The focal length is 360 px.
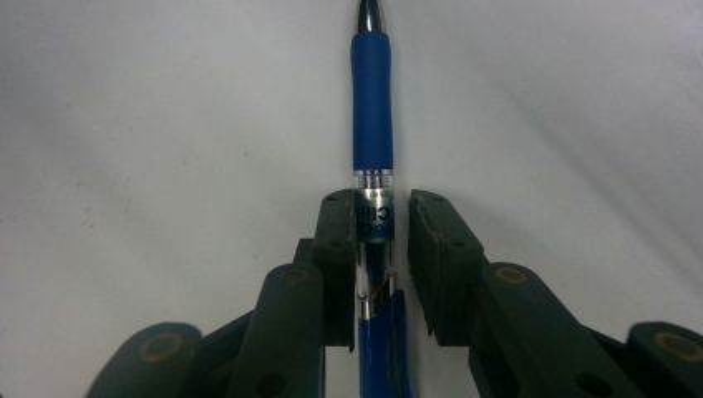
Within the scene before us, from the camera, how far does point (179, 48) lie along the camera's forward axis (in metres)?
0.119

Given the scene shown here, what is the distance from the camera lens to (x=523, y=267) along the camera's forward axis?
0.070 m

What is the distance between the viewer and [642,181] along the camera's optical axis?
0.100m

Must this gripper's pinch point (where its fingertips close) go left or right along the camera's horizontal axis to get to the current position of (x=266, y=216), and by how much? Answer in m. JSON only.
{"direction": "left", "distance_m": 0.037}

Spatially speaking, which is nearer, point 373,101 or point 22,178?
point 373,101

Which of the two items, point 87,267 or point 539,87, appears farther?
point 87,267

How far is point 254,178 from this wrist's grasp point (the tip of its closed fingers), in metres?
0.043

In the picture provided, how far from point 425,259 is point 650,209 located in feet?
0.236

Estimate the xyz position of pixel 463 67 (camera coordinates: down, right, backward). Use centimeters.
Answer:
(-3.9, 3.3, -10.6)

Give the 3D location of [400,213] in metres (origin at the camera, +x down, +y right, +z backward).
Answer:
(0.004, 0.014, -0.106)

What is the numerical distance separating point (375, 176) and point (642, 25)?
85 millimetres

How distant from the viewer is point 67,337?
0.135 meters

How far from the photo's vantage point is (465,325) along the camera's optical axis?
7.2cm

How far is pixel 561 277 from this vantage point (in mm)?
105

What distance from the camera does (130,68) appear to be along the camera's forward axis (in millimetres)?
122

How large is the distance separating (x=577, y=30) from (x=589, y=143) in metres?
0.032

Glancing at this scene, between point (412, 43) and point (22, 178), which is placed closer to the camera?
point (412, 43)

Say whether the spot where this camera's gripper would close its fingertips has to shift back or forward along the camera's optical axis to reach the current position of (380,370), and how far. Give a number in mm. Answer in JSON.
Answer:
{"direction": "back", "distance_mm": 23}

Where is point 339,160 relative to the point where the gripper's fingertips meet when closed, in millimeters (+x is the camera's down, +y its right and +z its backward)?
(-19, -13, -1)

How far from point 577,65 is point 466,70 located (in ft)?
0.099

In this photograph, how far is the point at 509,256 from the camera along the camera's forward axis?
107 millimetres

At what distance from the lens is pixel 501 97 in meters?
0.105

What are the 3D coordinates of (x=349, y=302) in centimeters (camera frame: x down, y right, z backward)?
(2.1, 0.0, -7.2)

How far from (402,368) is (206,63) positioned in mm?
110

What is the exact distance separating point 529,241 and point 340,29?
8.6cm
